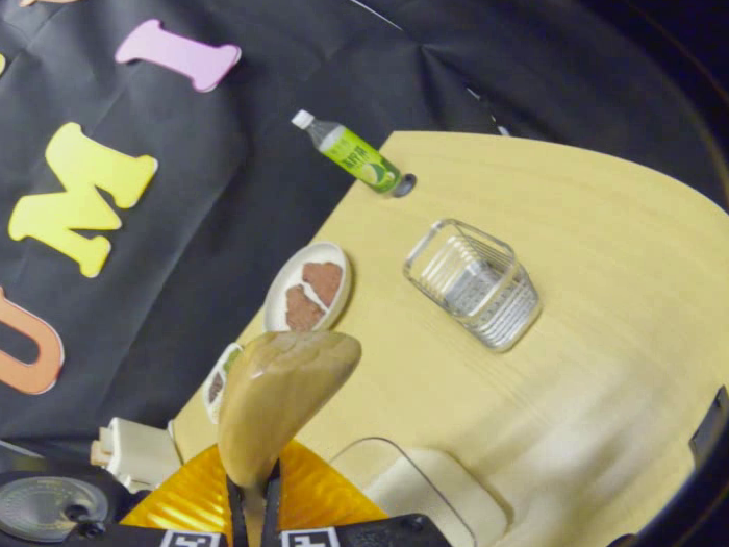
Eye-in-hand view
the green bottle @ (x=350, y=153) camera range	486 millimetres.
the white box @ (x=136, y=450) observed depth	454 millimetres.
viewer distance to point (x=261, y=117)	667 millimetres.
